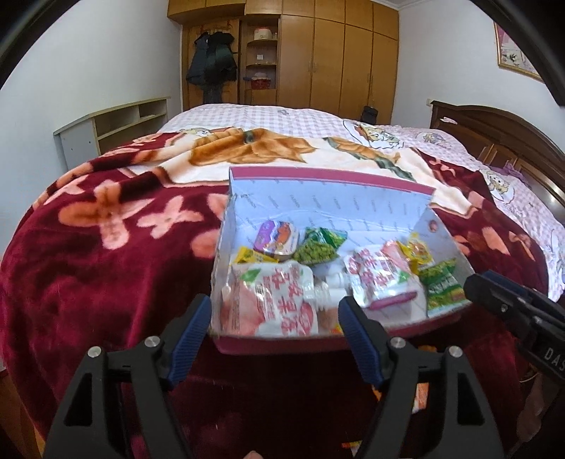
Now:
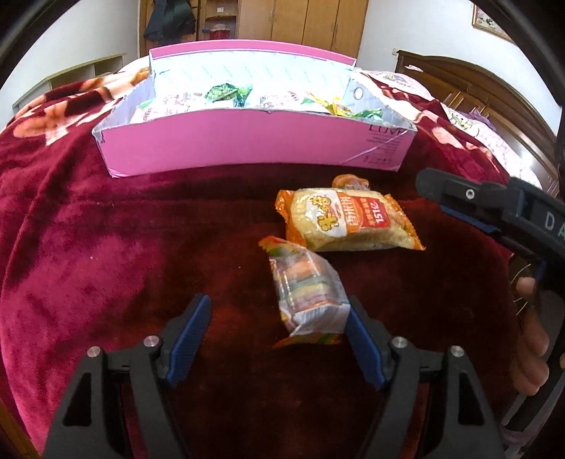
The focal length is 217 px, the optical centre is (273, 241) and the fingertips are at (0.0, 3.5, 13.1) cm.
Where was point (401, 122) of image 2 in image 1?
[468, 273]
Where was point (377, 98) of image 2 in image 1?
[450, 236]
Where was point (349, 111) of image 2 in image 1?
[425, 253]
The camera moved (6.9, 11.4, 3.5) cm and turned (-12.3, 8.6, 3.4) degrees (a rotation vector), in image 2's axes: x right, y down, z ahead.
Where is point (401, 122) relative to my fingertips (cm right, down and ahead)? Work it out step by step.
Match in image 1: (468, 273)
Lens distortion: too large to triangulate
Depth ~ 17.2 cm
Right of the camera ~ 13.4 cm
Down from the camera ~ -12.4 cm
From the fingertips = (right, down, depth) - fingertips = (13.4, -12.4, 17.2) - (0.0, 3.5, 13.1) = (13.4, -15.9, 4.1) cm
Is that point where the fingertips would close? no
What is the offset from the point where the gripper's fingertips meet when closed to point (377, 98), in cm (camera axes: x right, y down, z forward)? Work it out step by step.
Match in image 1: (450, 236)
Lens distortion: too large to triangulate
Depth ~ 20.2 cm
Right of the camera ~ 13.0 cm
Down from the camera ~ -17.7 cm
From the fingertips = (right, down, depth) - fingertips = (13.0, -17.7, 20.2) - (0.0, 3.5, 13.1) = (13.0, -21.2, 7.1) cm
Is that point where the fingertips would close? no
